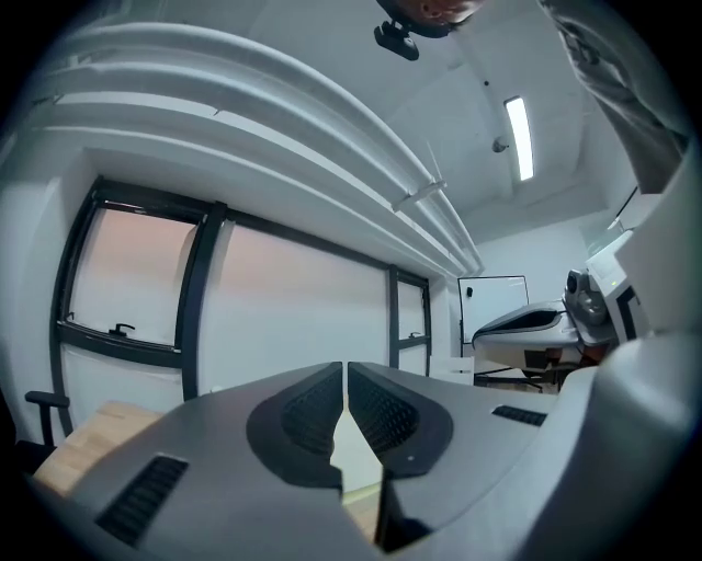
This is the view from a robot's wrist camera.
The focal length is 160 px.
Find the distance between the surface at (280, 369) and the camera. 0.95 m
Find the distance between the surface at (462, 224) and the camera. 1.38 m
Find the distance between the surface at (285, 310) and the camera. 1.06 m
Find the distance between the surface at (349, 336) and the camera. 1.37 m
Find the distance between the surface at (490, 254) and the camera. 2.47 m
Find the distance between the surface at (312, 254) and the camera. 1.27 m
